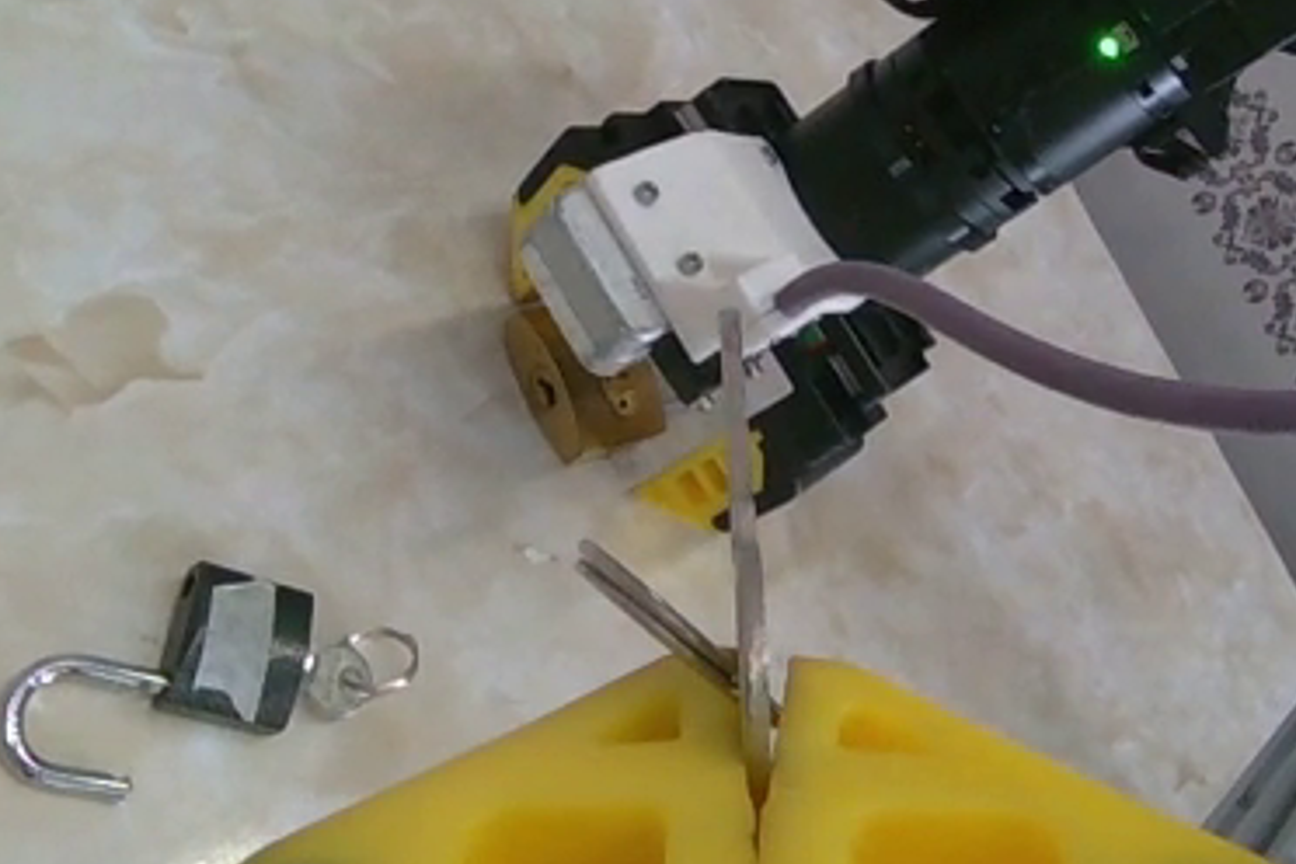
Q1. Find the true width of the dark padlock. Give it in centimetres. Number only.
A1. 3.1

